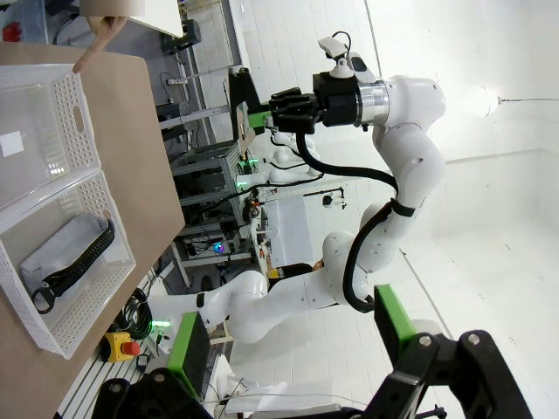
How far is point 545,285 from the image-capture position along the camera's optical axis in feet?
8.271

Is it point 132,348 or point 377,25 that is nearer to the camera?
point 132,348

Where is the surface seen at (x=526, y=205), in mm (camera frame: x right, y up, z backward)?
(3702, 136, -3780)

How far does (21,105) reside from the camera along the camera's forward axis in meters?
0.387

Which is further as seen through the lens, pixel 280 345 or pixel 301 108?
pixel 280 345

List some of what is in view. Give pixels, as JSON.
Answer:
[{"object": "pouch", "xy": [65, 259]}]

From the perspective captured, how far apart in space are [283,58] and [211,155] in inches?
72.11

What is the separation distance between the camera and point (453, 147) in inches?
144.96

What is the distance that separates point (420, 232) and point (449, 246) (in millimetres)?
470

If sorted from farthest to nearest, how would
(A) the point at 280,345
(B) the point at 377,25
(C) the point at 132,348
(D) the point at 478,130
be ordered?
(D) the point at 478,130 → (B) the point at 377,25 → (A) the point at 280,345 → (C) the point at 132,348

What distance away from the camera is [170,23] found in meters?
1.135

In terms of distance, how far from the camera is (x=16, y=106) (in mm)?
375

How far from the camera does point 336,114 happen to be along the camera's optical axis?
494mm

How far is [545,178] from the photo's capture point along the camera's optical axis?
345.1cm

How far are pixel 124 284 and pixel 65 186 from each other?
31.9 cm

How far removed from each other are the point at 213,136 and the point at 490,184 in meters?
3.869

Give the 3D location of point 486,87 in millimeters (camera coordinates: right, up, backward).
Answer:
(2711, 1671, -3325)

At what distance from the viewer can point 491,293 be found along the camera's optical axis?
110.13 inches
